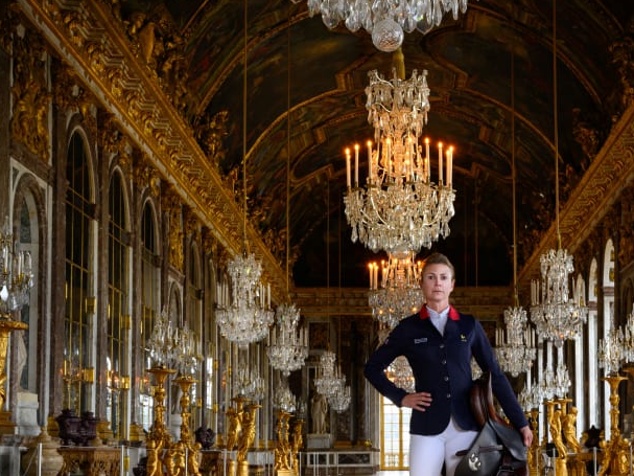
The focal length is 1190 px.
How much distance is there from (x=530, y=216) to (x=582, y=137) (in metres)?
11.9

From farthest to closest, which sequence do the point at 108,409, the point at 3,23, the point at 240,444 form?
the point at 240,444 → the point at 108,409 → the point at 3,23

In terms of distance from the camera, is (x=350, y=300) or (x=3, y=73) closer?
(x=3, y=73)

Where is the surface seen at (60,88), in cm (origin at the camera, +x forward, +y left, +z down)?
(1579, 333, -193)

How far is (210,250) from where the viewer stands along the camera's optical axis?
1106 inches

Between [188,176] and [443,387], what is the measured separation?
1959 centimetres

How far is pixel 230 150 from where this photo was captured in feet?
93.7

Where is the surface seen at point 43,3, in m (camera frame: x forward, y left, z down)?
(14.78, 3.30, -2.83)

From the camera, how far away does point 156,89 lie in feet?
63.6

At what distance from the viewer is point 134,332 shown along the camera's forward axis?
1971 centimetres

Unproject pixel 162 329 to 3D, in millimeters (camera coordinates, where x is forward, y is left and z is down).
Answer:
(15124, 1943, 1148)

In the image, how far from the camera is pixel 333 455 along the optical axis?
4083cm

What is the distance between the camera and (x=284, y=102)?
29705mm

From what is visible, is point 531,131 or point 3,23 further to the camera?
point 531,131

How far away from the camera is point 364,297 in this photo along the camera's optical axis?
41255mm

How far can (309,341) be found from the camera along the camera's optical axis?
1629 inches

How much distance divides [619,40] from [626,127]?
1532mm

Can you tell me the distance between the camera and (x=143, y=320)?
20.8 metres

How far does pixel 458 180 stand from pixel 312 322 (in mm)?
7214

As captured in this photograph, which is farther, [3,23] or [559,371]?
[559,371]

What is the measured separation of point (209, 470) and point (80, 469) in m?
7.18

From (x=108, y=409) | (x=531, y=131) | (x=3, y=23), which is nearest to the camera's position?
(x=3, y=23)

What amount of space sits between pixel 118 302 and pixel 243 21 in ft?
23.2
